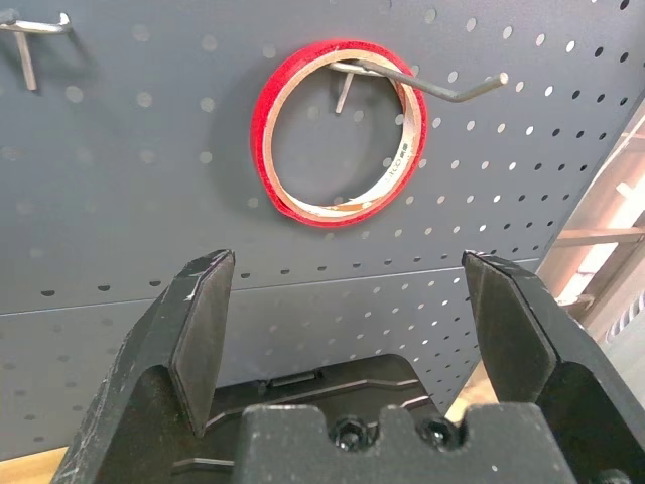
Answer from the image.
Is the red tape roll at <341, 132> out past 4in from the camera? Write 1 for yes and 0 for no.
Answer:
1
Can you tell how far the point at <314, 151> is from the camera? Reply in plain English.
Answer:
The camera is 8.0in from the point at <314, 151>.
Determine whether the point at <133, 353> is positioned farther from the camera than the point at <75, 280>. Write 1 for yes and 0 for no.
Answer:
0
